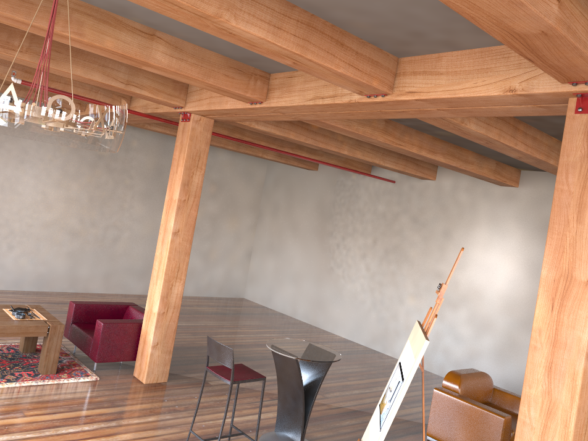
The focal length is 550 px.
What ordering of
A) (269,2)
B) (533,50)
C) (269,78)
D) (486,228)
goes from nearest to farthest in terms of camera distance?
1. (533,50)
2. (269,2)
3. (269,78)
4. (486,228)

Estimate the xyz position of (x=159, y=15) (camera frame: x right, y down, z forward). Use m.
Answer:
(-0.96, -1.46, 3.82)

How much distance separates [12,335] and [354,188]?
677 centimetres

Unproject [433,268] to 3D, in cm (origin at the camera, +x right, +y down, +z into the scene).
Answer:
(233, 81, 920)

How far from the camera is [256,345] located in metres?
8.74

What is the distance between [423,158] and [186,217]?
301 centimetres

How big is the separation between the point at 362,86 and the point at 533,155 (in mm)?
2474

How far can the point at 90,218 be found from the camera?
10256 mm

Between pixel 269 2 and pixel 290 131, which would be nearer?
pixel 269 2

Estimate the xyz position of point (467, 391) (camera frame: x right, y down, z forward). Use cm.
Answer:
(189, 186, 607)

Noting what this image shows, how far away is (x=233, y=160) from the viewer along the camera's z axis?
12.2m

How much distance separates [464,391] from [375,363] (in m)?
3.02

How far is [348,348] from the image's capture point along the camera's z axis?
382 inches

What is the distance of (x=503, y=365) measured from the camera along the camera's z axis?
26.7ft

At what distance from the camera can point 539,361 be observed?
9.96 ft

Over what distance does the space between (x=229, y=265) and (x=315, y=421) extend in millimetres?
6813

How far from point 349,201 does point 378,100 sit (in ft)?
22.4

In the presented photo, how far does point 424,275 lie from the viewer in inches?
367

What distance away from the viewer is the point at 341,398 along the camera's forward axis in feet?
22.7

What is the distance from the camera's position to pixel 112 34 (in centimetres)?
396

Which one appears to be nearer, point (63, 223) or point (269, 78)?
point (269, 78)

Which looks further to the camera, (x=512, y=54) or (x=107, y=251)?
(x=107, y=251)

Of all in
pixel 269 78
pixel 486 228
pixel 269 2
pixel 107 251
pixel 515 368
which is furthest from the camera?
pixel 107 251
